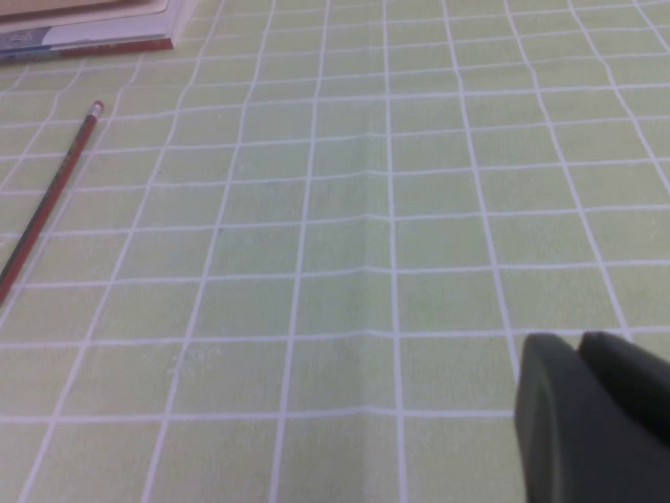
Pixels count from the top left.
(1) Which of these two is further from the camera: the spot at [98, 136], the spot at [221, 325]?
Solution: The spot at [98, 136]
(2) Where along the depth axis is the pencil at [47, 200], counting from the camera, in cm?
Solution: 37.3 centimeters
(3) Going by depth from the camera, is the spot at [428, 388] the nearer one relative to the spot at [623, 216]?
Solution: Yes
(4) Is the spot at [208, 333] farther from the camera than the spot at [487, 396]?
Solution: Yes
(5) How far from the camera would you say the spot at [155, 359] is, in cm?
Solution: 28.3 centimeters
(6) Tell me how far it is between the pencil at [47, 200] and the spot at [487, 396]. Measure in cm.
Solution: 27.2 centimeters
